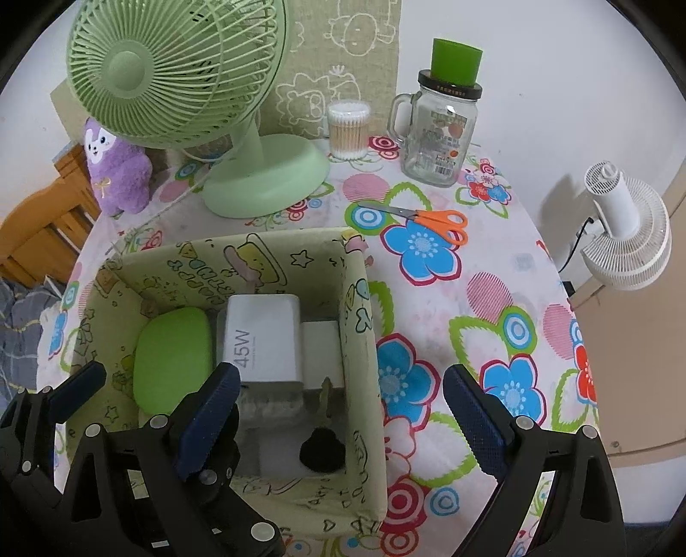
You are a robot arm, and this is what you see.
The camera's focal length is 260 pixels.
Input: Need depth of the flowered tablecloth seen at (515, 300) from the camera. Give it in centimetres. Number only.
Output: 23
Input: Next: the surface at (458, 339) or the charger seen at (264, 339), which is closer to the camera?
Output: charger seen at (264, 339)
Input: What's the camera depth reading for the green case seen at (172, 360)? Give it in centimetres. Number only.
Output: 16
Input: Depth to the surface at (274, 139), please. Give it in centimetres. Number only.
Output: 33
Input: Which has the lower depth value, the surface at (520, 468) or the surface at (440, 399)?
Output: surface at (520, 468)
